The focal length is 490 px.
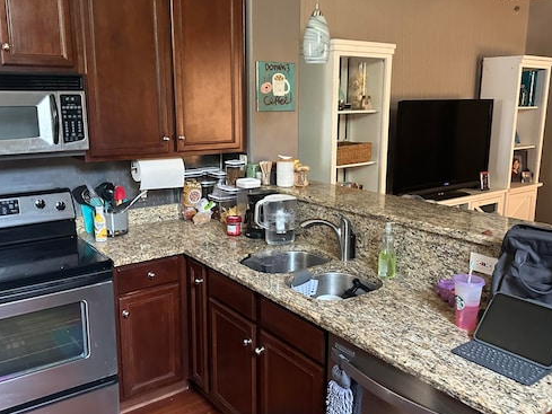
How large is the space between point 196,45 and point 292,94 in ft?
2.35

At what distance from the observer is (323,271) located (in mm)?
2248

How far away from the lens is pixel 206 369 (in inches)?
99.4

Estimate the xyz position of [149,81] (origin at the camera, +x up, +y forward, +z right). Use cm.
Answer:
(65, 252, -65)

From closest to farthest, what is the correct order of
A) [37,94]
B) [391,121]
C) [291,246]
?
[37,94] → [291,246] → [391,121]

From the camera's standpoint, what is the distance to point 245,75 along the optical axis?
9.44 feet

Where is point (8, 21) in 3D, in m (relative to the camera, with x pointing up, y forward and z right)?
(0.80, 2.09, -1.16)

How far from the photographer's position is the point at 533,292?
1514mm

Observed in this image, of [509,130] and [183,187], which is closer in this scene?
[183,187]

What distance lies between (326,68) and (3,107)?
1891 mm

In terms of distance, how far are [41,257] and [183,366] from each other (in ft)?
3.05

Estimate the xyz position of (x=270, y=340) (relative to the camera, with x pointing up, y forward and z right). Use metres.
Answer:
(-0.54, 2.02, -0.02)

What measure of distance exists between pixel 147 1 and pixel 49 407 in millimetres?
1966

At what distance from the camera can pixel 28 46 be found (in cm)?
215

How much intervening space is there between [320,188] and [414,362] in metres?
1.54

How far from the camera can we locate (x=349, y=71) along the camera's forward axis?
143 inches

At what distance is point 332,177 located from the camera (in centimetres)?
329

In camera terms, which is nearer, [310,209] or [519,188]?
[310,209]

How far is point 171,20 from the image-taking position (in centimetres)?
253

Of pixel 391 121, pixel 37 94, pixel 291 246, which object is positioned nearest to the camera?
pixel 37 94

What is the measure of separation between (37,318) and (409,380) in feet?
5.14

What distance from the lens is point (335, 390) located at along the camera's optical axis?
1671 mm

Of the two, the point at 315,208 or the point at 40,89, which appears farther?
the point at 315,208
